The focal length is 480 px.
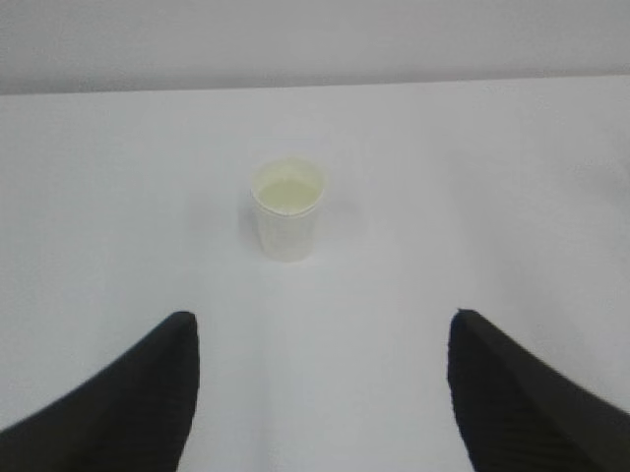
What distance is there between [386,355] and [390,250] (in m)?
0.12

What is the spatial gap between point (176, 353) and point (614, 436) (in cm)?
7.9

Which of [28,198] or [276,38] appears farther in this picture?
[276,38]

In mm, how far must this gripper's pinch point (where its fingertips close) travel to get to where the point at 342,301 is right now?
326

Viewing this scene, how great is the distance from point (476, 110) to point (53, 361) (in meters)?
0.57

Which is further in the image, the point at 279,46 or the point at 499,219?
the point at 279,46

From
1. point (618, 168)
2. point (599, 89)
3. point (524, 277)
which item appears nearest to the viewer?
point (524, 277)

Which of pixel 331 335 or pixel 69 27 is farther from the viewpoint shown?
pixel 69 27

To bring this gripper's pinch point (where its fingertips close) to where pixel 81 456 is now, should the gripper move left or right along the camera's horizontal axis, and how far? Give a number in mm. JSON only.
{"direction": "left", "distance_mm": 34}

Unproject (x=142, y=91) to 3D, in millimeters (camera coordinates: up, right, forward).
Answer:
(169, -228, 643)

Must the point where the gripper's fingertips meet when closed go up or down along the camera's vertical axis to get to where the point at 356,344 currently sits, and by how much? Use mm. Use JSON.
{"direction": "down", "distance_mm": 71}

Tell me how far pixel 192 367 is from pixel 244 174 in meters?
0.45

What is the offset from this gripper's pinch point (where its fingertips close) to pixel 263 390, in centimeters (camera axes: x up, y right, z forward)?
(-9.9, -4.3, 26.2)

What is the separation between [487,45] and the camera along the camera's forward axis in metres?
0.71

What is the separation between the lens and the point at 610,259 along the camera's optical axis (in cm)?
49.7

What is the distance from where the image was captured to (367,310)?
43.7 cm

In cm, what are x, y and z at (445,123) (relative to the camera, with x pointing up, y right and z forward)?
(12.7, 17.1, 63.8)

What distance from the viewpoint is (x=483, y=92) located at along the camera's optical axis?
0.69 m

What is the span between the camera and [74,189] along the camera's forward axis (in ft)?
1.69

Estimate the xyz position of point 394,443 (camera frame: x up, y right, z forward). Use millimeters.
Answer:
(-166, 59, 362)

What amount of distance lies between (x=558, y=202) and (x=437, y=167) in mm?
138

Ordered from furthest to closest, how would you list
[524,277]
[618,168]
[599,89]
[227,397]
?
[599,89] → [618,168] → [524,277] → [227,397]

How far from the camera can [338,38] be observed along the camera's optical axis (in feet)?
2.18

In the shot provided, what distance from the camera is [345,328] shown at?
0.42 meters

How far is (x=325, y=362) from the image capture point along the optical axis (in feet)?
1.32

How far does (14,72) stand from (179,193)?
32.5 centimetres

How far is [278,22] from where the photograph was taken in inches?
24.78
